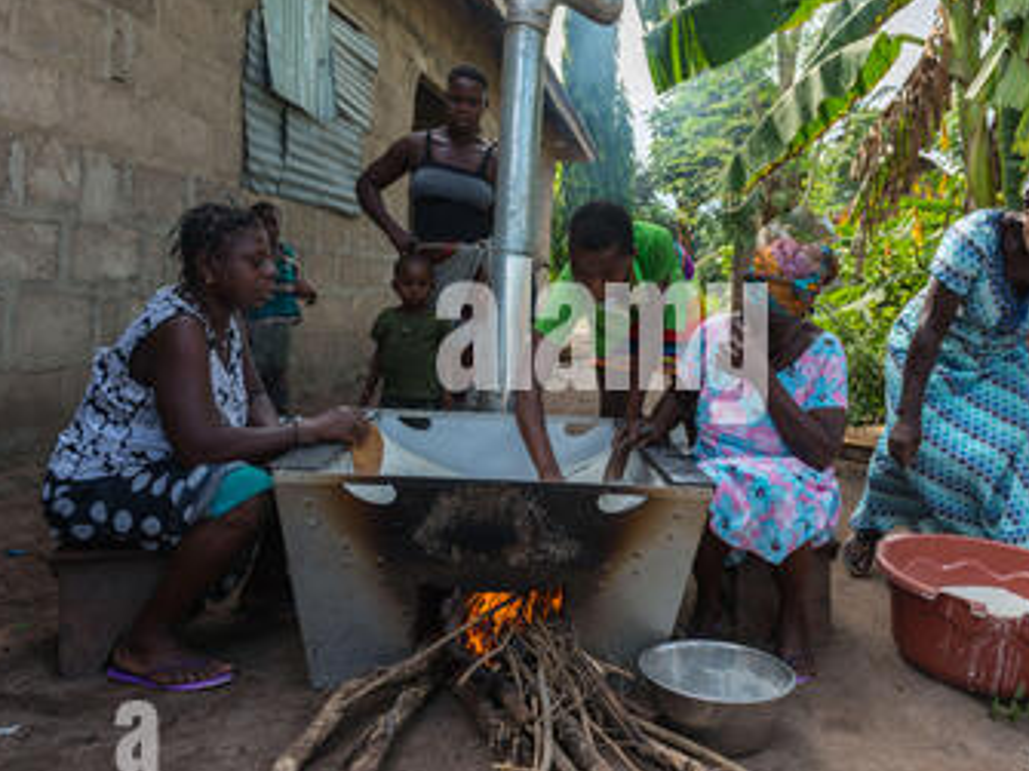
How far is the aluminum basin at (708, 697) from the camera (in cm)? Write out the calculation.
Edges: (643, 685), (798, 685)
Actual size: about 37.6 cm
Size in the image = 798 - 643 = 155 px
Focal length: about 830 px
Depth = focal length * actual size / size in the image = 830 * 37.6 / 155 = 201.3 cm
